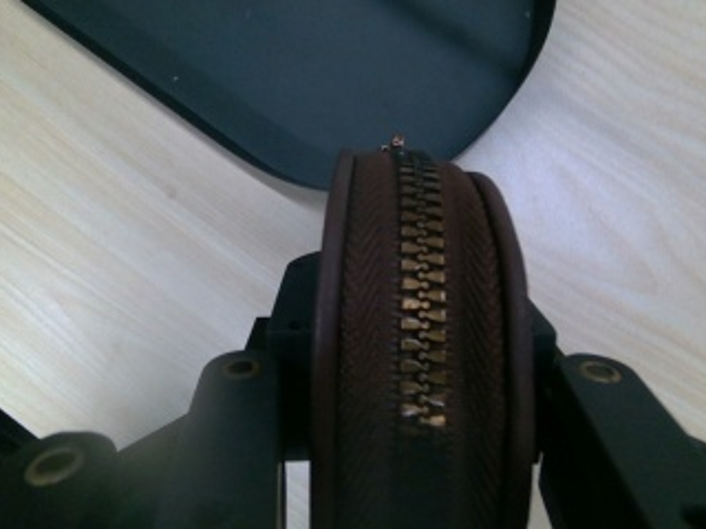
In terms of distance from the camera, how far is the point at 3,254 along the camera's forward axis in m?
0.24

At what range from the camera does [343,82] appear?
211 mm

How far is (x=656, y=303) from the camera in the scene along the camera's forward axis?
0.21 m

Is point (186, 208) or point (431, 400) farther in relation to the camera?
point (186, 208)

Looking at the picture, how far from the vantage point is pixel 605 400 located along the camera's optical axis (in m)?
0.07

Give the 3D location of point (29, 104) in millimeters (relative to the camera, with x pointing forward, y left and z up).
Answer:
(232, 159, 79)

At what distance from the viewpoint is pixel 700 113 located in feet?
0.64

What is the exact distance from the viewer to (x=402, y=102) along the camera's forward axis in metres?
0.21

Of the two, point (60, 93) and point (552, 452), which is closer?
point (552, 452)

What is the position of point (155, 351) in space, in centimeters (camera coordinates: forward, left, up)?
(23.7, 9.8, -4.3)

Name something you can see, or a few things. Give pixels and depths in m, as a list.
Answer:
- pouch [415,287]: 0.072 m
- tray [323,67]: 0.211 m

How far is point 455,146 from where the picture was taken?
20.8 centimetres

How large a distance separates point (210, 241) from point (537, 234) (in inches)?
5.86

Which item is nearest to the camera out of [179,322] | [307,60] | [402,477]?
[402,477]

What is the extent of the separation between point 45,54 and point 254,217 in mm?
130

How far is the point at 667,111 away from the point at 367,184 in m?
0.18

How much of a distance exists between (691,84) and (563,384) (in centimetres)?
18.6

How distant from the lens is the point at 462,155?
209mm
